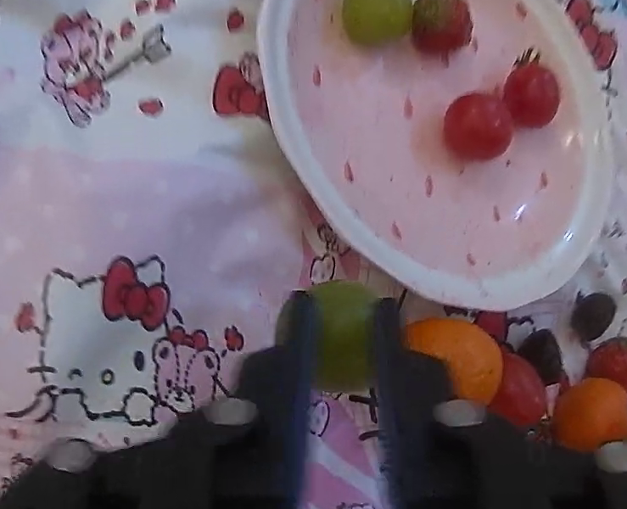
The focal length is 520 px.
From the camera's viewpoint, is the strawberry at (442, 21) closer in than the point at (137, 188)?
No
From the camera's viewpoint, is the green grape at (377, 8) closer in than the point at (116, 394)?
No
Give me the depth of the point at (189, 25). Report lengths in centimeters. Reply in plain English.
The camera sees the point at (189, 25) at a depth of 17.8 centimeters.
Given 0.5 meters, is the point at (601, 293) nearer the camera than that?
Yes
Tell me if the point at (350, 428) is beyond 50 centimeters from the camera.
No
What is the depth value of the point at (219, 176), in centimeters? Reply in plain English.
From where the picture was taken, the point at (219, 176) is about 17.2 centimeters away.
